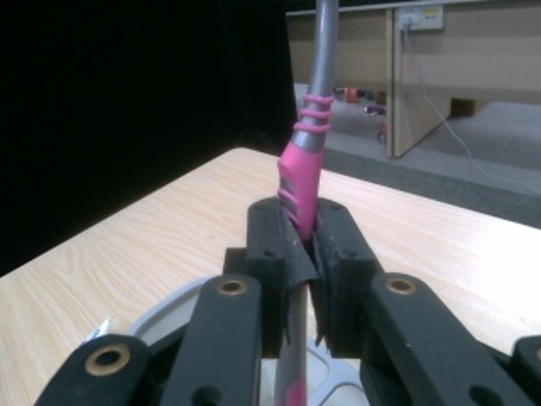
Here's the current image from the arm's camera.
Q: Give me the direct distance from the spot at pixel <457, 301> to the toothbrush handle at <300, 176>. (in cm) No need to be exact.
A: 30
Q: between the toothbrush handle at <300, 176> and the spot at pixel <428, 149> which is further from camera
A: spot at pixel <428, 149>
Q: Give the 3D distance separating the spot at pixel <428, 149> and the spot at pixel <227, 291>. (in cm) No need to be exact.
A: 206
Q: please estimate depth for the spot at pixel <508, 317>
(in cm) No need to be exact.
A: 31
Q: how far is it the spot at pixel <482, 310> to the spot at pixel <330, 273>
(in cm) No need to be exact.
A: 30
